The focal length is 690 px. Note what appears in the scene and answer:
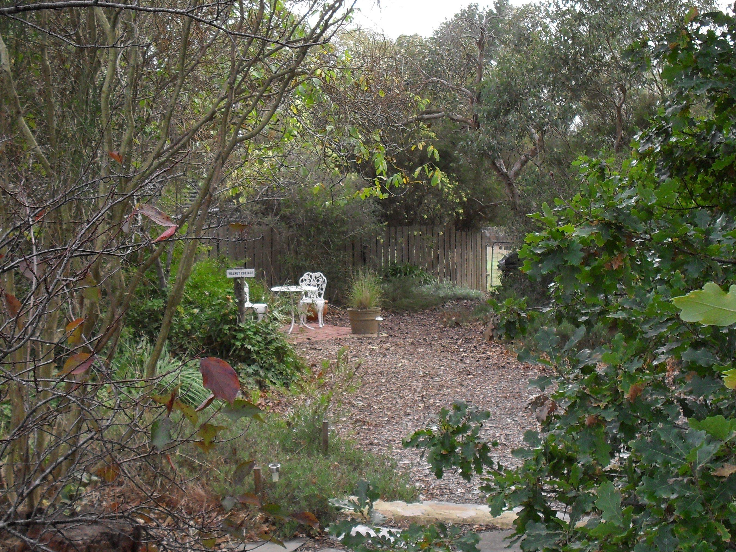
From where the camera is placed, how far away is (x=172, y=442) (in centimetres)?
209

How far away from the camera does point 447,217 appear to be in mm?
16853

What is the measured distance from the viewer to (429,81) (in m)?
9.80

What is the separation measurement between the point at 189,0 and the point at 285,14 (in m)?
0.64

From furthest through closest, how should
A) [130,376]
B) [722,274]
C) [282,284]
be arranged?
[282,284] → [130,376] → [722,274]

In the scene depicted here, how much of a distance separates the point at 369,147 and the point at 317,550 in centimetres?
478

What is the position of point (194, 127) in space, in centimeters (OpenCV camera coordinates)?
(-85, -73, 340)

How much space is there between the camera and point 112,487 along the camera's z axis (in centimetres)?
328

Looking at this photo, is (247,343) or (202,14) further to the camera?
(247,343)

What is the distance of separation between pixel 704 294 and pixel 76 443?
2575 millimetres

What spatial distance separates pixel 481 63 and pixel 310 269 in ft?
18.6

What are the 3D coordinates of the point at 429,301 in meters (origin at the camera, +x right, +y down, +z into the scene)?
(1.31, 0.54, 14.60)

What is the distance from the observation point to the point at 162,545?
2.05 m

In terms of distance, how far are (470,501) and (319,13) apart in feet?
11.8

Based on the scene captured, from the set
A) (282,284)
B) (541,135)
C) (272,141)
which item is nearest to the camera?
(272,141)

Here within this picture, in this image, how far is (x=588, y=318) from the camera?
2277mm

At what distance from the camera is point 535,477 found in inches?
83.0

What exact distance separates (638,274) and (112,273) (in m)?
1.74

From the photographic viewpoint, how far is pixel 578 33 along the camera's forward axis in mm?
10777

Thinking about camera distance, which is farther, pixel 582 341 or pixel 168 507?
pixel 582 341

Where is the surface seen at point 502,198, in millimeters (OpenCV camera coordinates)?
(3249, -1863, 16555)

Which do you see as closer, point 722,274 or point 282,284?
point 722,274

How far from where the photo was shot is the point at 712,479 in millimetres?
1295
